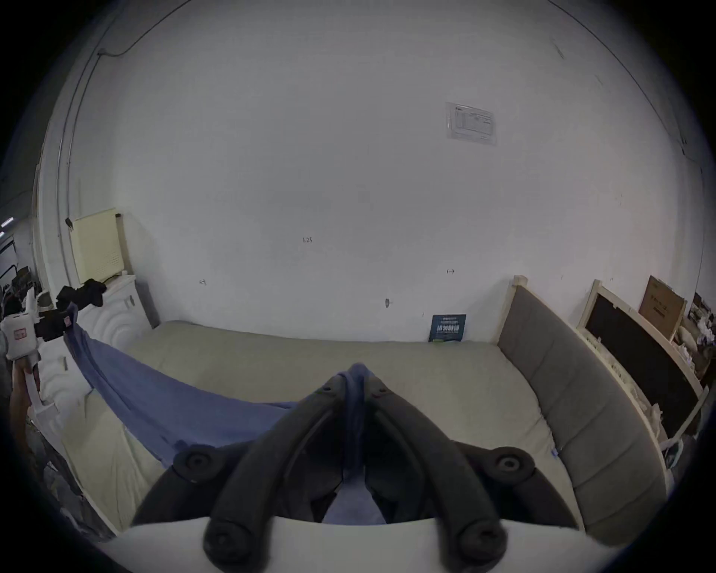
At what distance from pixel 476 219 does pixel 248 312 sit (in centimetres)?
115.7

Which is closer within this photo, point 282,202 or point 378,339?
point 282,202

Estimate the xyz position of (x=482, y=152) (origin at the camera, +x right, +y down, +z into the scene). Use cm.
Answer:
(50.3, -54.3, 64.7)

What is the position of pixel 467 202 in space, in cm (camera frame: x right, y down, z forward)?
(44.2, -33.9, 74.0)

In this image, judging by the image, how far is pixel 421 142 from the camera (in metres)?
0.662

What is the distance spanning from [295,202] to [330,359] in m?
0.662

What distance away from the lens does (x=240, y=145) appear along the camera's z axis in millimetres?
683

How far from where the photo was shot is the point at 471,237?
0.796 meters

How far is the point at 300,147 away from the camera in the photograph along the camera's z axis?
0.692 metres

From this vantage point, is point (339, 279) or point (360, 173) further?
point (339, 279)

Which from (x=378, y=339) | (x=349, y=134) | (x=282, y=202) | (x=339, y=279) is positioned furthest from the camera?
(x=378, y=339)

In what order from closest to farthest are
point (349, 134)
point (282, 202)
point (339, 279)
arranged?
point (349, 134), point (282, 202), point (339, 279)

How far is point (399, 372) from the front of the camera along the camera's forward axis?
780 millimetres

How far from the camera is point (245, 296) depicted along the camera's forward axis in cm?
96.8

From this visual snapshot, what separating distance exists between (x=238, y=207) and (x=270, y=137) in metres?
0.330

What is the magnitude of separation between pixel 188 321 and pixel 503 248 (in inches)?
71.38

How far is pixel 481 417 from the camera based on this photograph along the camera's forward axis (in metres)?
0.536

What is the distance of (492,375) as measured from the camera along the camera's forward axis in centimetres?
69.3

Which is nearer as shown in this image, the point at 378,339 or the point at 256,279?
the point at 256,279

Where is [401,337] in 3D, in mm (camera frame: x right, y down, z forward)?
(212, 249, 1005)

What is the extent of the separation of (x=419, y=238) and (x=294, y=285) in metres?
0.579

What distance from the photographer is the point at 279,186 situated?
0.759m

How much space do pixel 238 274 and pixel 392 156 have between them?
86.3cm
